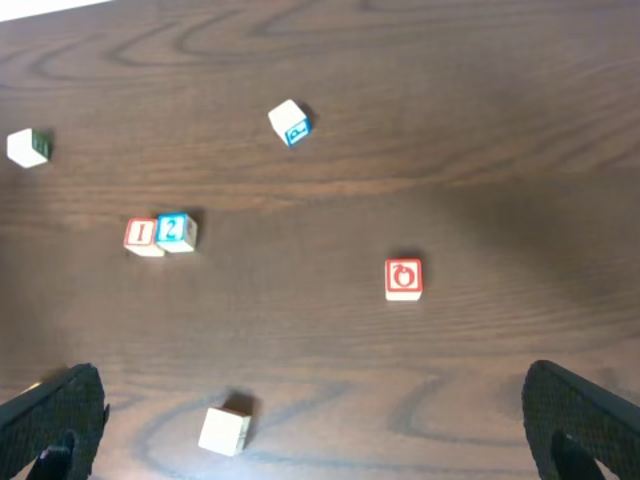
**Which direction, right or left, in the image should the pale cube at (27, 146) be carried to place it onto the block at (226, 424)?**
Right

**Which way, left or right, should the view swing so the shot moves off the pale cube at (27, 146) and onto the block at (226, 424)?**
Right

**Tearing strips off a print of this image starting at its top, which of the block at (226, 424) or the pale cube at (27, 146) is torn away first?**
The pale cube

